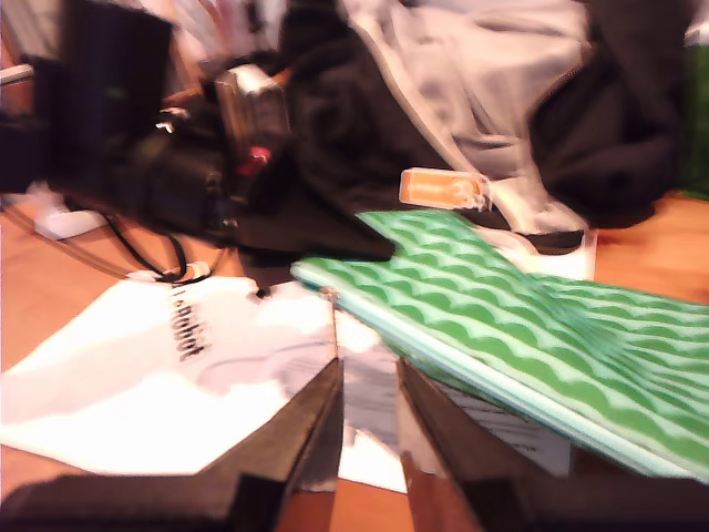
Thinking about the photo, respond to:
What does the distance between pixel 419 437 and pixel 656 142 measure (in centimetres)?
39.0

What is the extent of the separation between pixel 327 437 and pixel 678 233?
0.41 meters

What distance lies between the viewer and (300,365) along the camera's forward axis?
1.209 ft

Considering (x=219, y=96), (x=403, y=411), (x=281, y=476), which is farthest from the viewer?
(x=219, y=96)

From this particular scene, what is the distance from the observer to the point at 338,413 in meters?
0.11

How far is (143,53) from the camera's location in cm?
25.4

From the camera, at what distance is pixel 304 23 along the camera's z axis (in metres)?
0.54

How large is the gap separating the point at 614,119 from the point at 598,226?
3.46 inches

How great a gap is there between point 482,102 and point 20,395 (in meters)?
0.48

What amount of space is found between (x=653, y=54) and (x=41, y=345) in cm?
58.0

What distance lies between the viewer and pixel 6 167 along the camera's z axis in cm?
25.1

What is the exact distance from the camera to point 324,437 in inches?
3.86

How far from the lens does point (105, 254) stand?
62.2 centimetres

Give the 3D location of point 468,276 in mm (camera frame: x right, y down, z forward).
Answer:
(52, 4, 247)

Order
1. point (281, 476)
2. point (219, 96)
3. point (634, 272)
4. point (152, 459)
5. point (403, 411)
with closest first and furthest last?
point (281, 476) < point (403, 411) < point (219, 96) < point (152, 459) < point (634, 272)

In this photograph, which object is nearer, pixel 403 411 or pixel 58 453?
pixel 403 411

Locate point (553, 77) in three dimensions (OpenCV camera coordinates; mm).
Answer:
(166, -167, 438)

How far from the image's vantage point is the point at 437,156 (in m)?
0.51

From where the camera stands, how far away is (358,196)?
21.22 inches

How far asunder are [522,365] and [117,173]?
0.735ft

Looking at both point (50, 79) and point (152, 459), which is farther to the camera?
point (152, 459)

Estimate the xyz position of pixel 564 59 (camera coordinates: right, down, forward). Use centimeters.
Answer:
(17.2, -17.8, 42.7)
